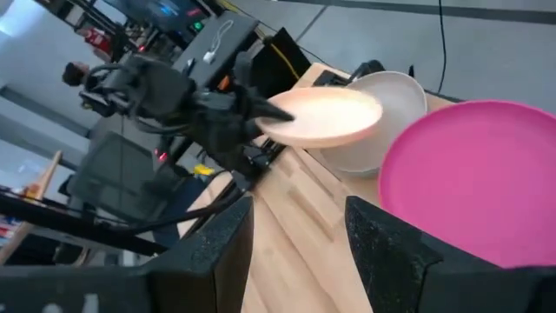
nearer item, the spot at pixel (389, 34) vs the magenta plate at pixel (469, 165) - the magenta plate at pixel (469, 165)
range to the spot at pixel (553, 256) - 250 mm
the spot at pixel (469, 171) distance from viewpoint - 332 mm
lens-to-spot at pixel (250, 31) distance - 1136 mm
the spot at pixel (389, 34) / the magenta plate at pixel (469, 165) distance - 2089 mm
